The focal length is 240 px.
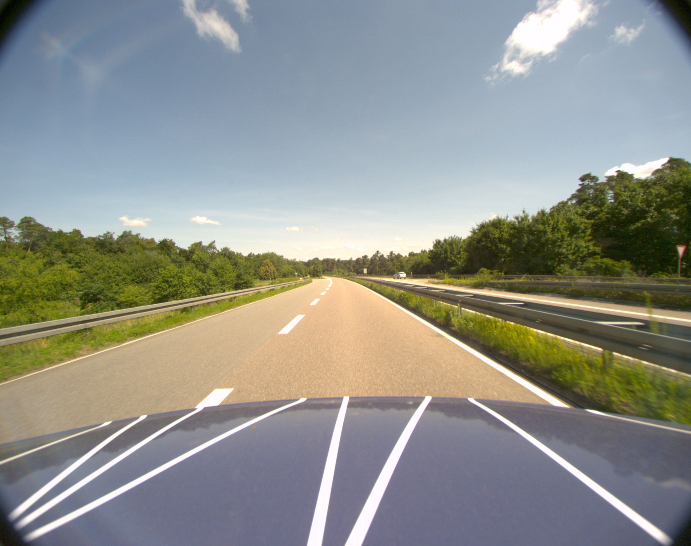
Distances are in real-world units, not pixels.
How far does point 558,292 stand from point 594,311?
3625 millimetres

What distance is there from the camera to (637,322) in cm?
660

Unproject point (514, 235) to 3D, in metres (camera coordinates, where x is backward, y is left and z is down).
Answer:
(-27.60, -19.11, -4.52)

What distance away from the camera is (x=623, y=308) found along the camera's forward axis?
8.44 metres

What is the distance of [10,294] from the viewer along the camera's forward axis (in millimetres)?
21432

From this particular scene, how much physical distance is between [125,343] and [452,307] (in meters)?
8.79

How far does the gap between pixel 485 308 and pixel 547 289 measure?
9097 millimetres

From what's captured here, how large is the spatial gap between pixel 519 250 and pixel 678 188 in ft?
43.0

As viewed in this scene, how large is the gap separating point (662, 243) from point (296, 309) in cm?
3241

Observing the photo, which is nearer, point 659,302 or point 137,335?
point 137,335

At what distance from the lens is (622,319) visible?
7.01 m

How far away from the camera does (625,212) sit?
24357 millimetres

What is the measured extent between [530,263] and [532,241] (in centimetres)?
326

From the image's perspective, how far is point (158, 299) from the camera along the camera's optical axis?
36.5 m

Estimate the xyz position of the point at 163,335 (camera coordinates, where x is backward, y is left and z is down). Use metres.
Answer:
(-7.43, 5.60, 1.82)

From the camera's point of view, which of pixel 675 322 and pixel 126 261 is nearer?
pixel 675 322

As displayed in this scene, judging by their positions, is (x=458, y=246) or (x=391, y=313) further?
(x=458, y=246)

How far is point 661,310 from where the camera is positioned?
7577mm

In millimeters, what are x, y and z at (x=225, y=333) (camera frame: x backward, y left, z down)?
(-7398, 3712, 1749)

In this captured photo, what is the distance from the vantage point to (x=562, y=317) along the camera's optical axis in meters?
7.69

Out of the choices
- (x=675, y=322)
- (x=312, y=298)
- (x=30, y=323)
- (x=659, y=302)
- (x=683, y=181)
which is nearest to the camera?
(x=675, y=322)

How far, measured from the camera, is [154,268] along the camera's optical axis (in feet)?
155

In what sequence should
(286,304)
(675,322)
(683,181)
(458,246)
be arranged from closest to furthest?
(675,322)
(286,304)
(683,181)
(458,246)
